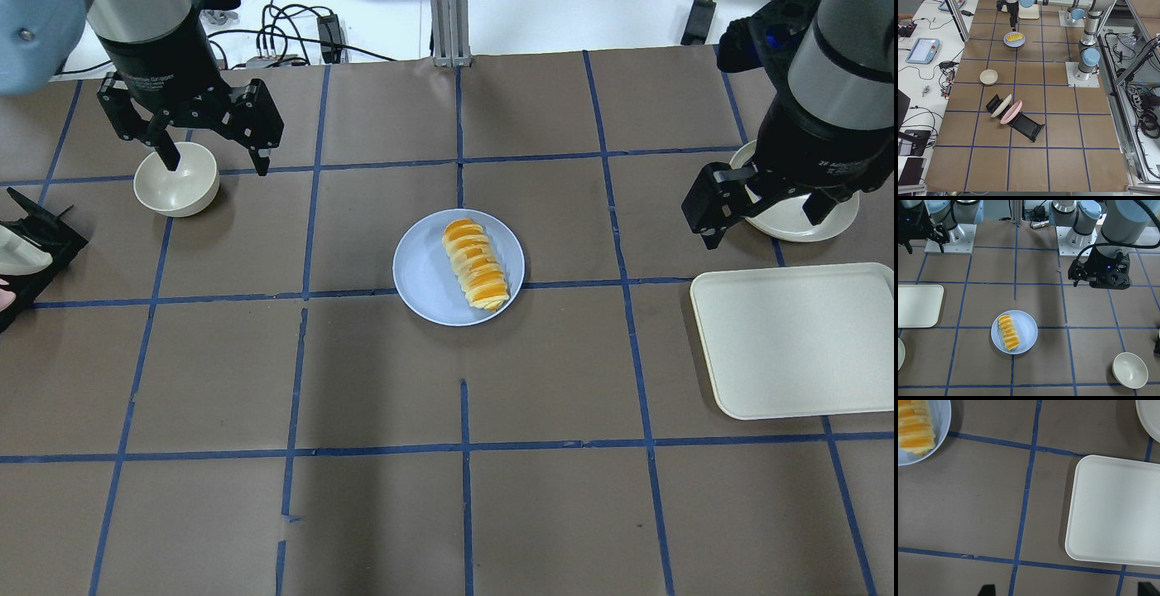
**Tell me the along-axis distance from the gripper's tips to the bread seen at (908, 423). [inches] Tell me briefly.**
9.8 in more.

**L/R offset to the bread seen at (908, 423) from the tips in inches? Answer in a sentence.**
My estimate is 9.7 in to the left.

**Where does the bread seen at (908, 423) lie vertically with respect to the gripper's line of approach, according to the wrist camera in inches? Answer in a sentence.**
Shift 6.5 in up to line up.

